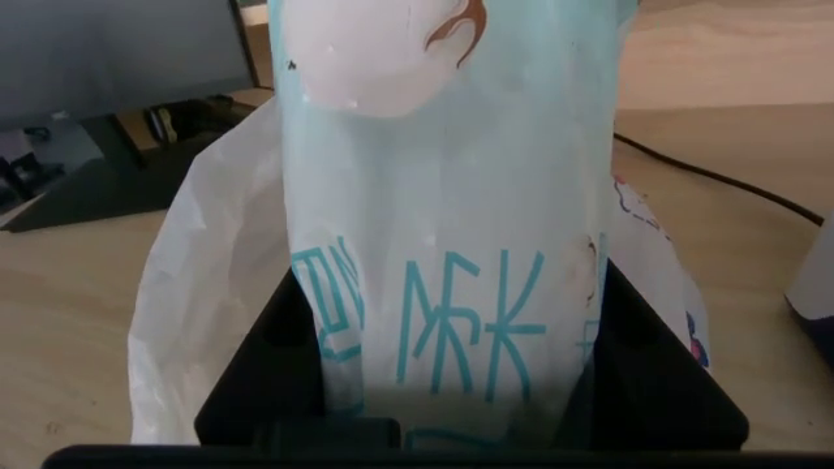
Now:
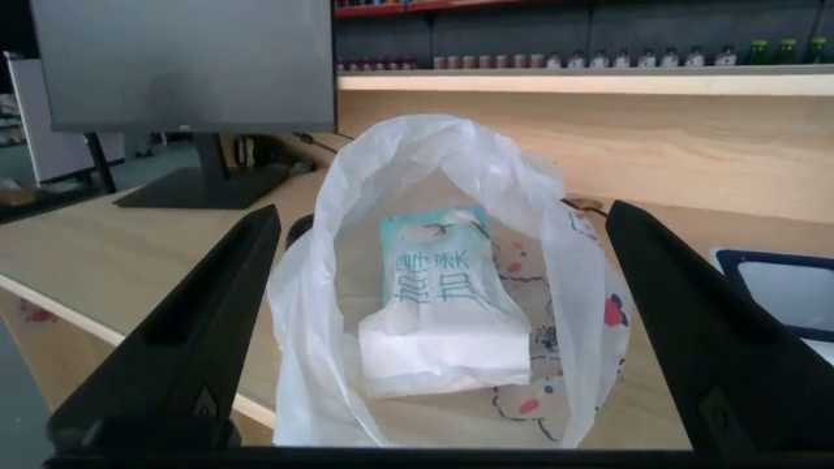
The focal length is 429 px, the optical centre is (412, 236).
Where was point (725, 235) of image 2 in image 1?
[781, 138]
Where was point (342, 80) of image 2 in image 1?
[247, 12]
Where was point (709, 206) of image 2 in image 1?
[753, 101]
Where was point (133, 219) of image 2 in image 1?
[30, 249]
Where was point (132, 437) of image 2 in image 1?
on the gripper
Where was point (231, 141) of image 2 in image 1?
[139, 116]
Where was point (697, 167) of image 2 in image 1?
[738, 51]
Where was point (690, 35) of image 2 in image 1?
out of view
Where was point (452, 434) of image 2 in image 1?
out of view
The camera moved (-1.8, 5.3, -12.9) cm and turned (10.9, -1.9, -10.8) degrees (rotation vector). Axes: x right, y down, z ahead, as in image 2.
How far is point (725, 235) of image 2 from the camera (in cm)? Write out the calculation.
Same point in image 1: (781, 138)
Lens distortion: small
With the camera's turn undone = (781, 138) rotated by (-10.9, 1.9, 10.8) degrees = (807, 292)
Disparity in x = 807 − 725 = 82 px
Pixels from centre = 807 − 412 = 395 px
Depth = (focal length × move right − pixels from centre × move ahead) ÷ disparity = (429 × (-1.8) − 395 × (-12.9)) ÷ 82 = (-772.2 − (-5095.5)) ÷ 82 = 4323.3 ÷ 82 = 52.7 cm
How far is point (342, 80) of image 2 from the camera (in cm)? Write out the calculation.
Same point in image 1: (247, 12)
Lens distortion: small
With the camera's turn undone = (247, 12) rotated by (-10.9, 1.9, 10.8) degrees = (309, 86)
Disparity in x = 309 − 342 = -33 px
Pixels from centre = 309 − 412 = -103 px
Depth = (focal length × move right − pixels from centre × move ahead) ÷ disparity = (429 × (-1.8) − (-103) × (-12.9)) ÷ (-33) = (-772.2 − 1328.7) ÷ (-33) = -2100.9 ÷ (-33) = 63.7 cm
